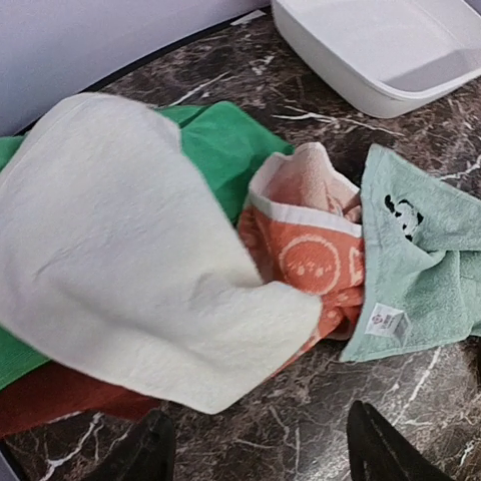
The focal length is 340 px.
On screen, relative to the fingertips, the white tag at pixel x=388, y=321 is higher.
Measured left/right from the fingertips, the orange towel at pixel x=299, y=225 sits 31 millimeters right.
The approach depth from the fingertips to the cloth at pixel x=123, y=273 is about 97 millimeters.
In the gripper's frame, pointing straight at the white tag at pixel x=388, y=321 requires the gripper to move down.
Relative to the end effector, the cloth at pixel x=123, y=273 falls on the left.
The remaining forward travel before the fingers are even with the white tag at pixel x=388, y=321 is 169 millimeters.
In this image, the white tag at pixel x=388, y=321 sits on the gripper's right.
